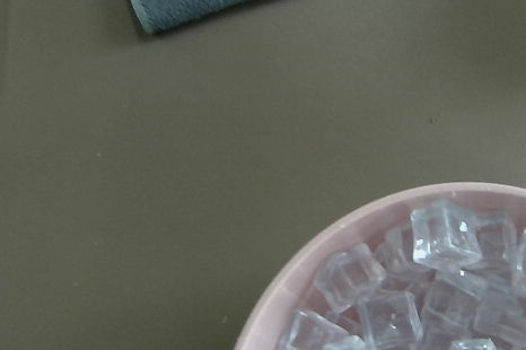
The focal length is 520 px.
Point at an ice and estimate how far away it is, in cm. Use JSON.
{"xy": [351, 274], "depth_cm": 24.0}
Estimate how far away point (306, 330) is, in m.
0.243
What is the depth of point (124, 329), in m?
0.295
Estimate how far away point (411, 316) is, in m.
0.242
